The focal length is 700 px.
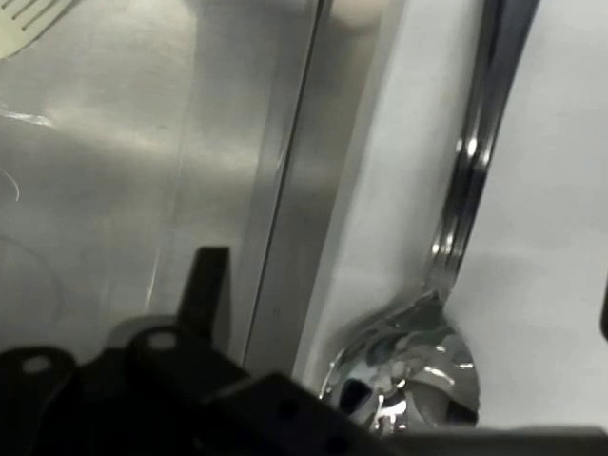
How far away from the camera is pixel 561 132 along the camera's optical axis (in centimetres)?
18.2

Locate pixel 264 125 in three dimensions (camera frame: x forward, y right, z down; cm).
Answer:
(35.2, -2.0, -5.2)

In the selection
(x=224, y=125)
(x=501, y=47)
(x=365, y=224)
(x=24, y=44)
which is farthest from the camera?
(x=224, y=125)

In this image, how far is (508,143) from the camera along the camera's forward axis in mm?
182

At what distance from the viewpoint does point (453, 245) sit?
0.632 ft

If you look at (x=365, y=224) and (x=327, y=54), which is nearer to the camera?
(x=365, y=224)

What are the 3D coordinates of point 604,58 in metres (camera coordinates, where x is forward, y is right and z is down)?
(0.174, 0.074, -0.042)

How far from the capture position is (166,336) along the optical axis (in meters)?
0.115

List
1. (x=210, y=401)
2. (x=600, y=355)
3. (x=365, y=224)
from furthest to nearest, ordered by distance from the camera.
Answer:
(x=600, y=355)
(x=365, y=224)
(x=210, y=401)

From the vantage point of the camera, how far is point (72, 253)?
0.376 m

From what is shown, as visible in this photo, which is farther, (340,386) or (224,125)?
(224,125)

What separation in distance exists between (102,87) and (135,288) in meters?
0.116

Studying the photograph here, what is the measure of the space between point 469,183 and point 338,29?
173 millimetres

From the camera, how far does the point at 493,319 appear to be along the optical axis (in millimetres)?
207

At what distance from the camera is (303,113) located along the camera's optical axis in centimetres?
35.3

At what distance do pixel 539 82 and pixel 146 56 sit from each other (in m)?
0.210

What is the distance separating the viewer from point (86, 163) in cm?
35.3

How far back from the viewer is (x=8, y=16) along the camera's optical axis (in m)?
0.313

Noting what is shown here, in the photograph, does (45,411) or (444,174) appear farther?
(444,174)

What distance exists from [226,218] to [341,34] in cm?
11.3

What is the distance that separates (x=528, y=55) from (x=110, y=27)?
0.707 feet

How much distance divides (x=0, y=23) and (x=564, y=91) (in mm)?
254

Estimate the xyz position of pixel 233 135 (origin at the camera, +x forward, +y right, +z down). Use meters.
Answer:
(0.353, -0.036, -0.047)
